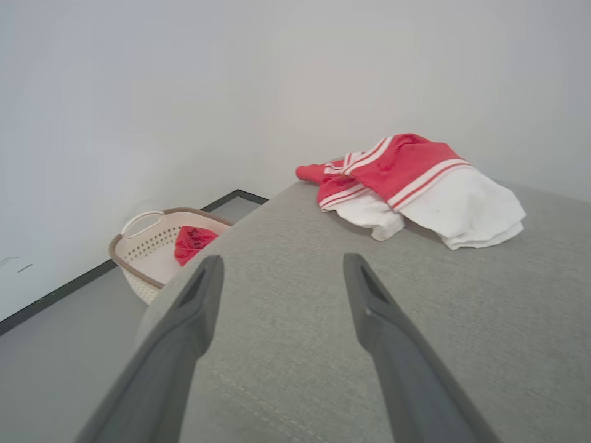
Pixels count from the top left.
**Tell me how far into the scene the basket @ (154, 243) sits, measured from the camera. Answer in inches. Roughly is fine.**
It's about 30 in away.

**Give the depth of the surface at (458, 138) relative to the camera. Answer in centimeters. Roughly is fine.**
Depth: 65 cm.

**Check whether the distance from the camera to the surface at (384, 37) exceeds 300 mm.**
yep

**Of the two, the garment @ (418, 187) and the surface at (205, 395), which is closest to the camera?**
the surface at (205, 395)

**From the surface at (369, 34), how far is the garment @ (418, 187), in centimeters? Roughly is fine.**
approx 48 cm

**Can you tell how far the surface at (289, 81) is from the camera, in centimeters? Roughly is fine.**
81 cm, roughly.

